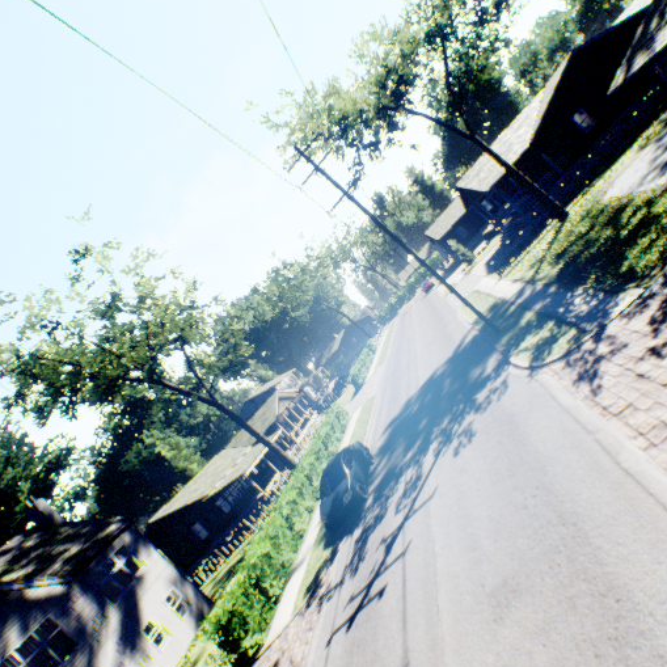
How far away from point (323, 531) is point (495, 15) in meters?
25.7

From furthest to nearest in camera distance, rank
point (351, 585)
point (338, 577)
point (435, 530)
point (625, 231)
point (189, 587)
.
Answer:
point (189, 587)
point (625, 231)
point (338, 577)
point (351, 585)
point (435, 530)

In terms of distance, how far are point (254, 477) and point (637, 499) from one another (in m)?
43.9

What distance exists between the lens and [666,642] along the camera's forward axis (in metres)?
4.55

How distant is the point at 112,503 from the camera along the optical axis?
73.4 m

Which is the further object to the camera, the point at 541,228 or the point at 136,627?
the point at 541,228

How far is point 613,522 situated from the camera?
622 centimetres

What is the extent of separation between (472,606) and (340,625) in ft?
16.1

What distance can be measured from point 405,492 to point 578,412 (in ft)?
22.0

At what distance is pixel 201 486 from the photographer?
137ft

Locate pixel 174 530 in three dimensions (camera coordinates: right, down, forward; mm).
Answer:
(-14422, 17949, 40013)

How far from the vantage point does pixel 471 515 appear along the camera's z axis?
31.5 feet

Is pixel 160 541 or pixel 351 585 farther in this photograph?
pixel 160 541

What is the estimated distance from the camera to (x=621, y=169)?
21.5m

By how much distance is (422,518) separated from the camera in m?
11.5

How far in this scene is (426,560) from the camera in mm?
9842

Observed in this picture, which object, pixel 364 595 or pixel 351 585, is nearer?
pixel 364 595

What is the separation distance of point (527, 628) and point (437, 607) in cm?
247

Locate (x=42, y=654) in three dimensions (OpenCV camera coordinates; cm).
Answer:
(-1249, 1381, 1935)

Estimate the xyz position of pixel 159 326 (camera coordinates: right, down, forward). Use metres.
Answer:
(-11.98, -0.49, 29.67)

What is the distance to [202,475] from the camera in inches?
1838

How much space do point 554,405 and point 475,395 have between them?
516cm

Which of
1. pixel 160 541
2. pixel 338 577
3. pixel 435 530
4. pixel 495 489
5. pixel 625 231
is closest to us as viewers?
pixel 495 489
